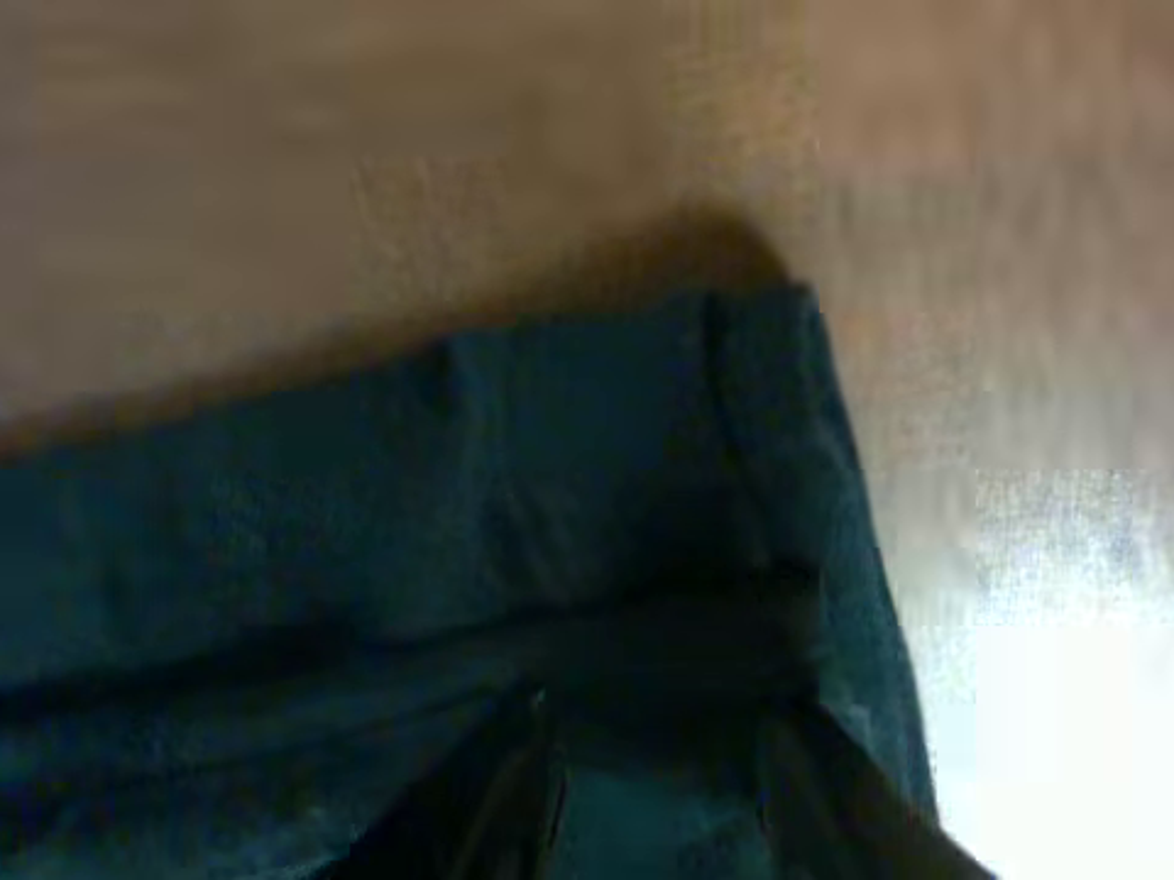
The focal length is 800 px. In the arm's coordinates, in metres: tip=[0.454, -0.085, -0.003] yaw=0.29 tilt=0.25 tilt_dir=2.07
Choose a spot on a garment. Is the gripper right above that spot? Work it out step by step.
Garment: pixel (169, 587)
Going straight down, the gripper lands at: (655, 719)
Error right in the picture ≈ -0.063 m
Error up in the picture ≈ 0.014 m
Picture right, in the arm's axes = (cos(yaw), sin(yaw)) = (cos(0.29), sin(0.29)) = (0.958, 0.286)
Picture up, in the arm's axes = (-sin(yaw), cos(yaw)) = (-0.286, 0.958)
Move = error right × picture right + error up × picture up = -0.063 × (0.958, 0.286) + 0.014 × (-0.286, 0.958) = (-0.064, -0.005) m
Goal = tip + move = (0.454, -0.085) + (-0.064, -0.005) = (0.390, -0.090) m
Distance to move = √((-0.064)² + (-0.005)²) = 0.064 m
Lined up (within 0.02 m)? 0.064 ≥ 0.02, so no
